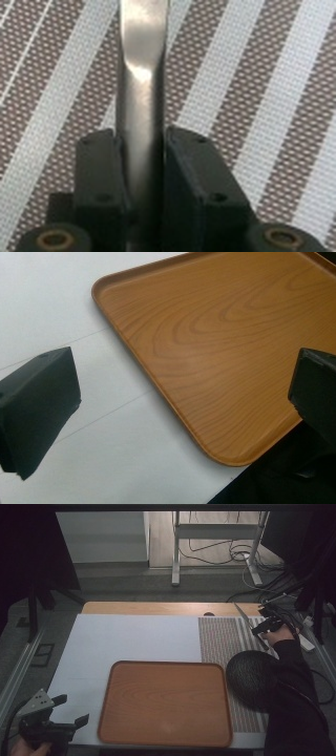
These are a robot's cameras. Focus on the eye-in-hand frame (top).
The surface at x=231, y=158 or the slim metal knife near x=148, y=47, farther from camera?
the surface at x=231, y=158
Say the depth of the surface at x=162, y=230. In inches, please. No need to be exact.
4 in
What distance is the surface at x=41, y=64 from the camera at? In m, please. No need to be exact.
0.15 m
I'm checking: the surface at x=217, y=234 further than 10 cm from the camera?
no
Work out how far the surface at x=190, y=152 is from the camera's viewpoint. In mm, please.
93 mm
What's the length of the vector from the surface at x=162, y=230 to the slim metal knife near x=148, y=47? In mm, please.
38 mm
